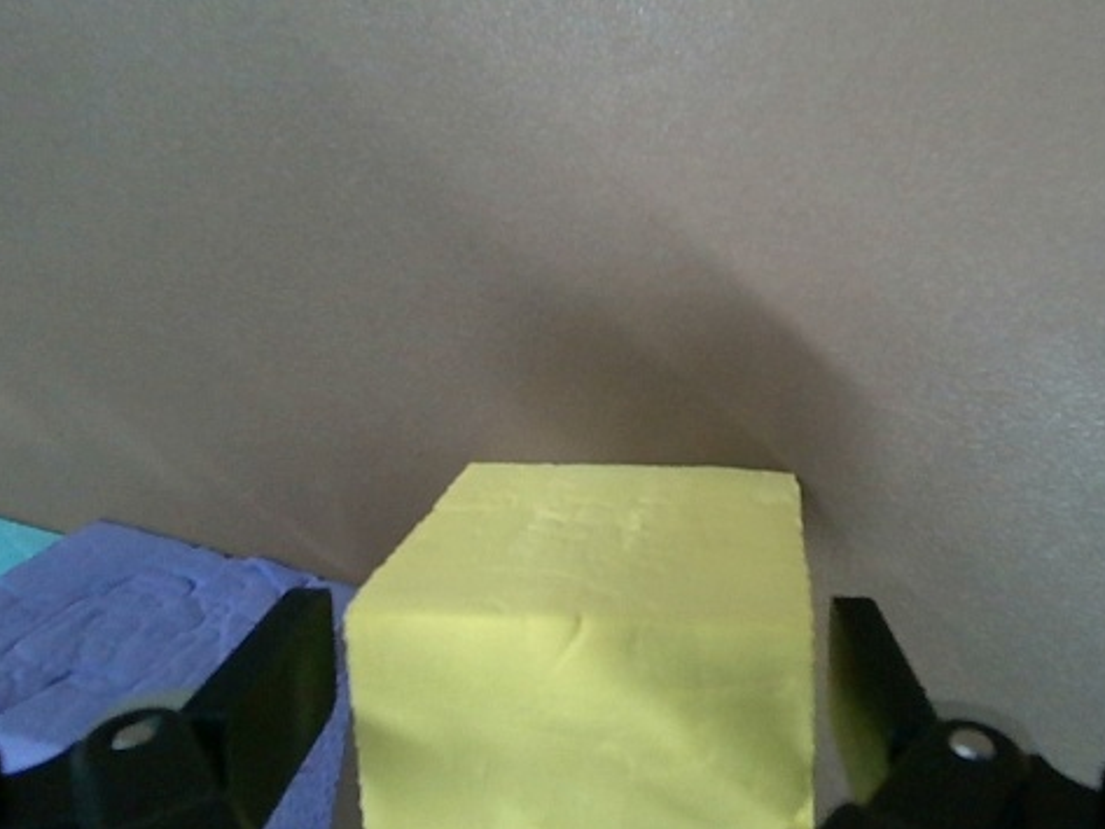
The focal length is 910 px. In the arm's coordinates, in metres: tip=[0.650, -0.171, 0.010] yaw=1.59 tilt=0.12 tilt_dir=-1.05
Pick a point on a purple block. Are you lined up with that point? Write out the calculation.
Purple block: at (113, 622)
Going straight down, the gripper lands at: (581, 648)
Gap right in the picture ≈ -0.080 m
Gap up in the picture ≈ 0.010 m
Picture right, in the arm's axes = (cos(yaw), sin(yaw)) = (cos(1.59), sin(1.59)) = (-0.019, 1.000)
Picture up, in the arm's axes = (-sin(yaw), cos(yaw)) = (-1.000, -0.019)
Move = gap right * picture right + gap up * picture up = -0.080 * (-0.019, 1.000) + 0.010 * (-1.000, -0.019) = (-0.008, -0.080) m
New position = tip + move = (0.650, -0.171) + (-0.008, -0.080) = (0.642, -0.251) m
Distance to move = sqrt((-0.008)^2 + (-0.080)^2) = 0.080 m
Lined up (within 0.02 m)? 0.080 >= 0.02, so no
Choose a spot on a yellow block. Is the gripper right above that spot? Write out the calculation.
Yellow block: at (580, 645)
Going straight down, the gripper lands at: (581, 648)
Gap right in the picture ≈ 0.007 m
Gap up in the picture ≈ 0.026 m
Picture right, in the arm's axes = (cos(yaw), sin(yaw)) = (cos(1.59), sin(1.59)) = (-0.019, 1.000)
Picture up, in the arm's axes = (-sin(yaw), cos(yaw)) = (-1.000, -0.019)
Move = gap right * picture right + gap up * picture up = 0.007 * (-0.019, 1.000) + 0.026 * (-1.000, -0.019) = (-0.026, 0.007) m
New position = tip + move = (0.650, -0.171) + (-0.026, 0.007) = (0.624, -0.164) m
Distance to move = sqrt((-0.026)^2 + 0.007^2) = 0.027 m
Lined up (within 0.02 m)? 0.027 >= 0.02, so no
